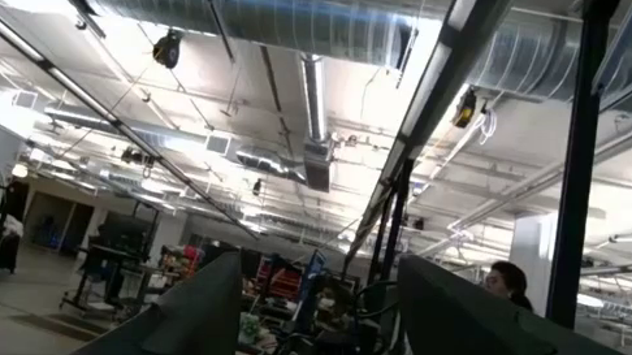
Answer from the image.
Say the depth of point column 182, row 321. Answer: 7 cm
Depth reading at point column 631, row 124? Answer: 294 cm
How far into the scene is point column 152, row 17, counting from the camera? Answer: 250 cm
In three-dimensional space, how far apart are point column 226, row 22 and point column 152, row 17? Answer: 50 cm
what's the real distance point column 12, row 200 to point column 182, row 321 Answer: 514 cm
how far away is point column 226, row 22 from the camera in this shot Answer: 238 cm
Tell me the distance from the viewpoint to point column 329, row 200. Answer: 522 cm
